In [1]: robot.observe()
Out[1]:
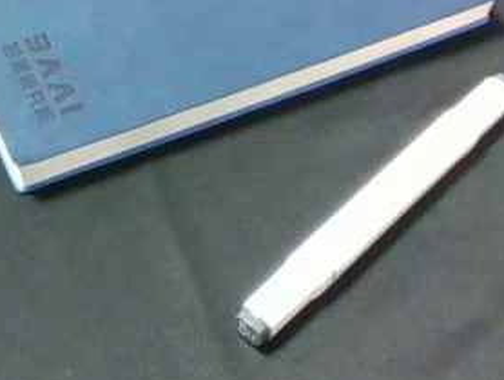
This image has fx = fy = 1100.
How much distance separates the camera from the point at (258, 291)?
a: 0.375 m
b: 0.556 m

a: 0.375 m

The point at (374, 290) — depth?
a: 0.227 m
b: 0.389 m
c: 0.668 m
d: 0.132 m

b: 0.389 m

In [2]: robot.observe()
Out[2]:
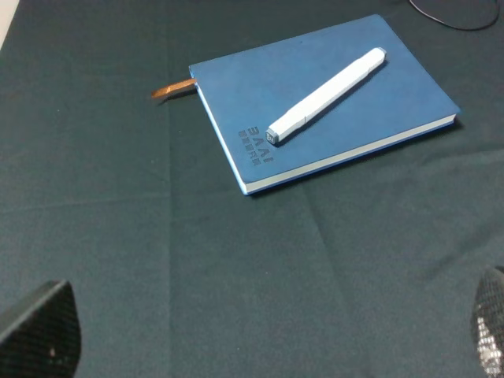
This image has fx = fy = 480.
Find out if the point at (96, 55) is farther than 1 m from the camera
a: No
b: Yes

a: No

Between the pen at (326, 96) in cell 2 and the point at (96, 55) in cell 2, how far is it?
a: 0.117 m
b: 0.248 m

b: 0.248 m

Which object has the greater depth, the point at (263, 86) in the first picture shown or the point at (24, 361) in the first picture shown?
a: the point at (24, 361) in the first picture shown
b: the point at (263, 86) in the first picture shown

b: the point at (263, 86) in the first picture shown

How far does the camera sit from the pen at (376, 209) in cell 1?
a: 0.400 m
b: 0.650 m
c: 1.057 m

a: 0.400 m

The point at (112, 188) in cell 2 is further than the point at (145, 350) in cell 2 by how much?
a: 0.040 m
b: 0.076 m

b: 0.076 m

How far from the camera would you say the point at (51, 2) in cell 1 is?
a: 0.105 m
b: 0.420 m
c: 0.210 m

b: 0.420 m

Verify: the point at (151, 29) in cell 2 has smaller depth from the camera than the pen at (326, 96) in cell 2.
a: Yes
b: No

b: No

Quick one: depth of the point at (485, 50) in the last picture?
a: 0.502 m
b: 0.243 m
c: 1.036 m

a: 0.502 m

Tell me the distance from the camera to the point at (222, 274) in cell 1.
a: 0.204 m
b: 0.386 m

b: 0.386 m

